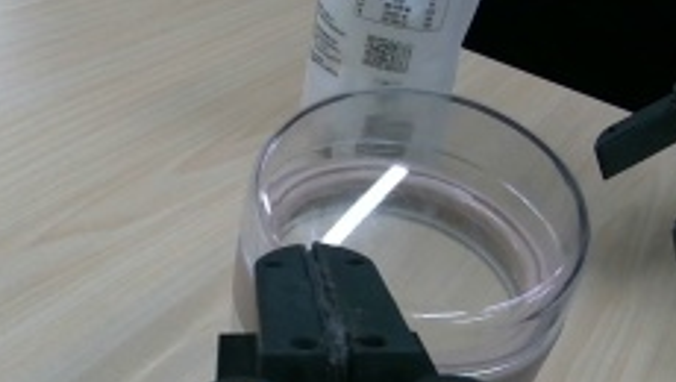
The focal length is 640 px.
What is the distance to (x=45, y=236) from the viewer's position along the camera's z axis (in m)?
0.27

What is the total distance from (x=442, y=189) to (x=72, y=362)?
14.8cm

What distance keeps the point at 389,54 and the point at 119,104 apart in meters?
0.17

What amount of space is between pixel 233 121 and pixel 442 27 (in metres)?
0.14

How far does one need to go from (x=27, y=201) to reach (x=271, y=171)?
0.596ft

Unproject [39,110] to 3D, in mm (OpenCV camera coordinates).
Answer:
(-173, -47, 357)

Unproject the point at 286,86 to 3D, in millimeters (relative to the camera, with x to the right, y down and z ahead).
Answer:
(-35, -68, 431)

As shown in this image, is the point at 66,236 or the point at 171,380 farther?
the point at 66,236

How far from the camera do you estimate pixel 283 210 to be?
17.0cm

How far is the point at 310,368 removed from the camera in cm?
8.0

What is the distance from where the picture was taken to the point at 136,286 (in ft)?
0.86

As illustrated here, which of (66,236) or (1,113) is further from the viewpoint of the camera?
(1,113)

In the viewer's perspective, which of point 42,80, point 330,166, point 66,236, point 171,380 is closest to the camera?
point 330,166

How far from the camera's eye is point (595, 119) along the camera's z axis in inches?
17.72

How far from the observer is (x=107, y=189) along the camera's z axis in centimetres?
30.9

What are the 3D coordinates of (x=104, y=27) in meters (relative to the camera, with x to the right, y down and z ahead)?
(-0.171, -0.119, 0.460)

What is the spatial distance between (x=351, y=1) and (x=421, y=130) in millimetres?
131

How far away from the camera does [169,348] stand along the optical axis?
23.8 centimetres

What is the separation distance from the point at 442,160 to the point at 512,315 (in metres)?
0.07

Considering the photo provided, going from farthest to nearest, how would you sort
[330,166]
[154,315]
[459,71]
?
1. [459,71]
2. [154,315]
3. [330,166]

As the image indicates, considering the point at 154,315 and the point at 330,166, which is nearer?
the point at 330,166

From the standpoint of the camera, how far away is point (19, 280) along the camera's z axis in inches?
9.86

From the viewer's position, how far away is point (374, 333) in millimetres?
86
